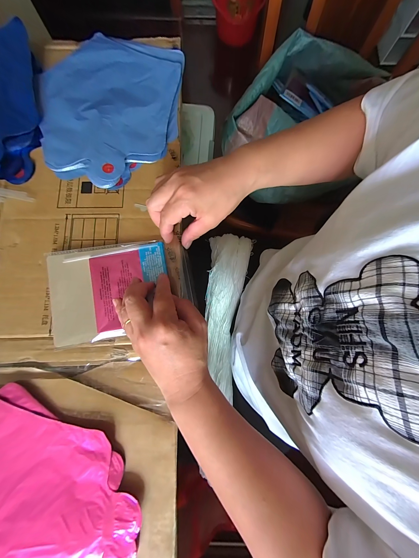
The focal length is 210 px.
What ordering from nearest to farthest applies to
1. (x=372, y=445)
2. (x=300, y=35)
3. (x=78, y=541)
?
(x=372, y=445), (x=78, y=541), (x=300, y=35)

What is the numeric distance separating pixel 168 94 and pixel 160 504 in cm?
54.2

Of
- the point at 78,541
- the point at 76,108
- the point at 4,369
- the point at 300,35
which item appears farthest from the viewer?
the point at 300,35

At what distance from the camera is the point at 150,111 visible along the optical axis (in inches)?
12.83

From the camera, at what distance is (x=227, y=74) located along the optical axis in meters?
1.570

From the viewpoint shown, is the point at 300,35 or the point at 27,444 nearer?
the point at 27,444

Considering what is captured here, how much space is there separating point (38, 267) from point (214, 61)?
196.2 centimetres

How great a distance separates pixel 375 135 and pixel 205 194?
0.654 ft

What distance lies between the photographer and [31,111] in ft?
1.027

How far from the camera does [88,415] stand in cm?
25.1

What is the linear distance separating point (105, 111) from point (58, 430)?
429 mm

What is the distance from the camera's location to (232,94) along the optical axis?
168.7 cm

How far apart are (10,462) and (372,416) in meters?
0.361

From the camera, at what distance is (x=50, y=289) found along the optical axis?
0.270 metres

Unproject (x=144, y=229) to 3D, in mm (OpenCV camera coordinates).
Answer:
(-90, -69, 296)

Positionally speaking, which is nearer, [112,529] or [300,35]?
[112,529]

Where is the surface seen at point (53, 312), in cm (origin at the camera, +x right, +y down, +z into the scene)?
(-19.6, 4.3, 26.8)

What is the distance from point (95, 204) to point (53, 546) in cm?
38.7

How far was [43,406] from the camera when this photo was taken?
0.247 meters

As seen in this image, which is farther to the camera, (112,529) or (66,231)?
(66,231)

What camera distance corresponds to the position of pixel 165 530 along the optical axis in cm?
22.9

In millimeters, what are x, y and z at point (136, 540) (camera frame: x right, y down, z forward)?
(-75, 267, 218)

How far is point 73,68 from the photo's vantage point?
34.4cm
